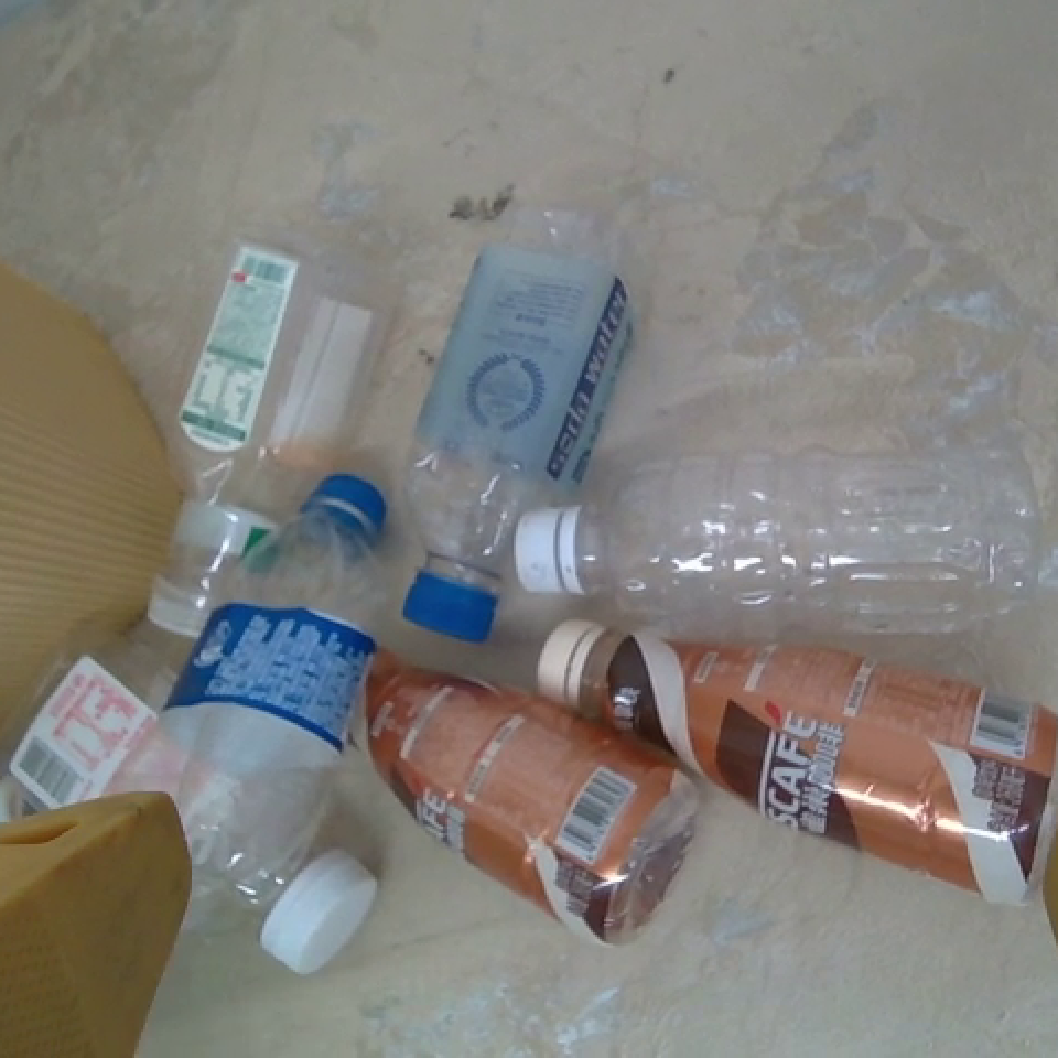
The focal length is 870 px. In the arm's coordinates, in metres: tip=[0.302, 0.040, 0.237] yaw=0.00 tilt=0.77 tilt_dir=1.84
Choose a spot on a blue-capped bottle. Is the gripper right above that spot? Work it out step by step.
Blue-capped bottle: pixel (519, 408)
Where the gripper would land: (767, 788)
Gap right in the image ≈ -0.079 m
Gap up in the image ≈ 0.125 m
Image right, in the arm's axes = (cos(yaw), sin(yaw)) = (cos(0.00), sin(0.00)) = (1.000, 0.000)
Image up, in the arm's axes = (-sin(yaw), cos(yaw)) = (0.000, 1.000)
Move = gap right × image right + gap up × image up = -0.079 × (1.000, 0.000) + 0.125 × (0.000, 1.000) = (-0.079, 0.125) m
Goal = tip + move = (0.302, 0.040) + (-0.079, 0.125) = (0.223, 0.165) m
Distance to move = √((-0.079)² + 0.125²) = 0.148 m
Lined up (within 0.02 m)? 0.148 ≥ 0.02, so no
